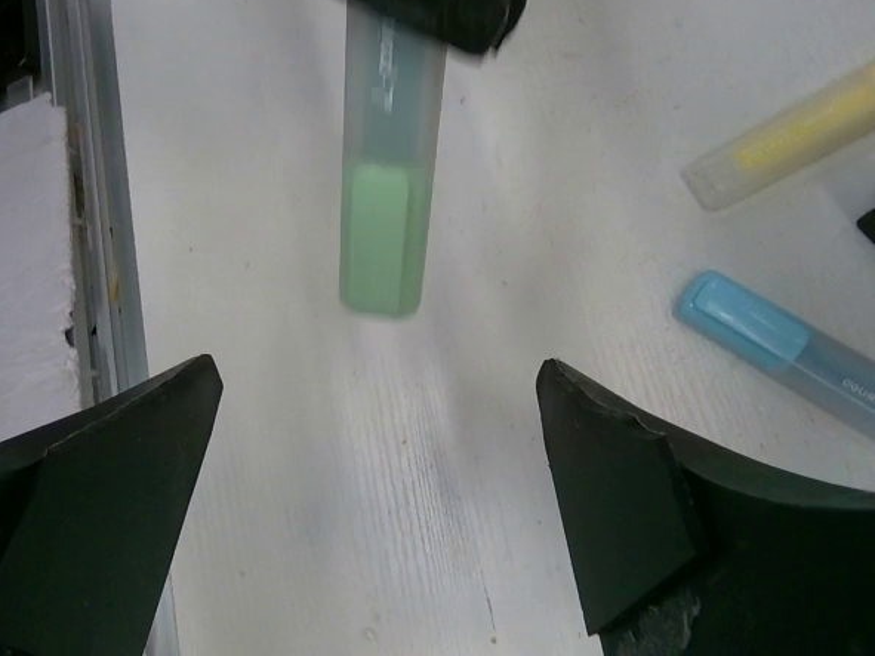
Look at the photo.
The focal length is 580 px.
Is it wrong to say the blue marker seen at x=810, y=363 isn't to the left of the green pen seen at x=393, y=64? no
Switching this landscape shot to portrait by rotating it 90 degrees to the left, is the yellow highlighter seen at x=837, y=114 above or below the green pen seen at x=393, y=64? above
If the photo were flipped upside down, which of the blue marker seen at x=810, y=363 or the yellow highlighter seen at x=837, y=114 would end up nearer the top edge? the blue marker
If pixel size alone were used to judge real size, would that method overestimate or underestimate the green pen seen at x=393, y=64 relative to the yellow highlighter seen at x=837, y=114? overestimate
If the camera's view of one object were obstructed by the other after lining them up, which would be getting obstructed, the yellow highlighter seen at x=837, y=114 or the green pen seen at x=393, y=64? the yellow highlighter
